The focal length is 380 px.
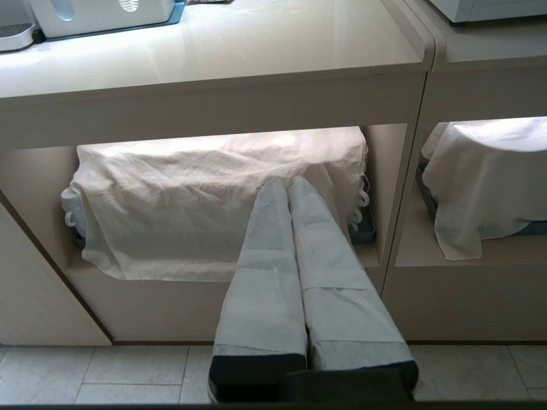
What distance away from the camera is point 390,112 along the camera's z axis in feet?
2.08

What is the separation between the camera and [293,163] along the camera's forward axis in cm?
88.5

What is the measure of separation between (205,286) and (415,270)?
52.7 centimetres

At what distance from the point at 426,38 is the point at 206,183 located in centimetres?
55.4

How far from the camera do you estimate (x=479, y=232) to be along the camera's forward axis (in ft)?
3.05

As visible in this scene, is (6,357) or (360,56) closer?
(360,56)

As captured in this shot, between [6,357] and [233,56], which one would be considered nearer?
[233,56]

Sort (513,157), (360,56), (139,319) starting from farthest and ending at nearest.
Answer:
1. (139,319)
2. (513,157)
3. (360,56)

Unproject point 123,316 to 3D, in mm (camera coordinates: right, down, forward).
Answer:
(-452, 335, 1106)

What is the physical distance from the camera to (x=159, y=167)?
37.56 inches

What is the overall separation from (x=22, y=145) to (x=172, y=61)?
32.5cm

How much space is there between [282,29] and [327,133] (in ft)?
0.94

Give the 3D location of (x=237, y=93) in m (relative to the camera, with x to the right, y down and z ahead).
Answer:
(-0.059, -0.177, 0.602)

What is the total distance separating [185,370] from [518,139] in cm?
110.0

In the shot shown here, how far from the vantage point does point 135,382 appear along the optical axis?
3.836 ft

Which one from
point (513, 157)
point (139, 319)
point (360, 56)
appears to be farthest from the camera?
point (139, 319)

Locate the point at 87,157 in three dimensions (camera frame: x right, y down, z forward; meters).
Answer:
(-0.497, -0.126, 0.983)

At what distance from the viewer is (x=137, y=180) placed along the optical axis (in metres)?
0.94

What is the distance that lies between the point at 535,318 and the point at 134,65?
117.9 cm

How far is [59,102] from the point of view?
0.62 m

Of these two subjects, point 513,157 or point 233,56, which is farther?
point 513,157

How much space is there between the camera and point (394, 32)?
662 mm

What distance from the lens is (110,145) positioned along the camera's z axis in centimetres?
98.0
